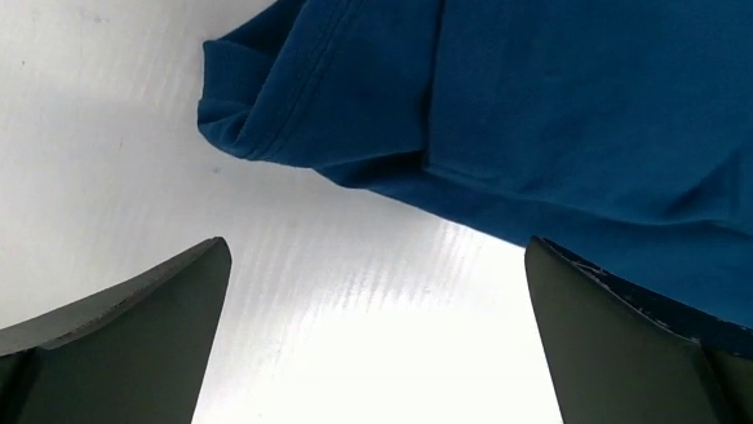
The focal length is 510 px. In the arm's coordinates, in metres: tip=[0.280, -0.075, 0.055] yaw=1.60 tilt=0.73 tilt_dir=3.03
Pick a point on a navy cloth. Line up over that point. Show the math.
Navy cloth: at (585, 54)
Spot straight below the gripper: (362, 215)
Gap right in the picture ≈ 0.082 m
Gap up in the picture ≈ 0.061 m
Picture right, in the arm's axes = (cos(yaw), sin(yaw)) = (cos(1.60), sin(1.60)) = (-0.029, 1.000)
Picture up, in the arm's axes = (-sin(yaw), cos(yaw)) = (-1.000, -0.029)
Move = gap right × picture right + gap up × picture up = 0.082 × (-0.029, 1.000) + 0.061 × (-1.000, -0.029) = (-0.063, 0.080) m
Target = tip + move = (0.280, -0.075) + (-0.063, 0.080) = (0.217, 0.005) m
Distance to move = √((-0.063)² + 0.080²) = 0.102 m
Lined up already (within 0.02 m)? 0.102 ≥ 0.02, so no
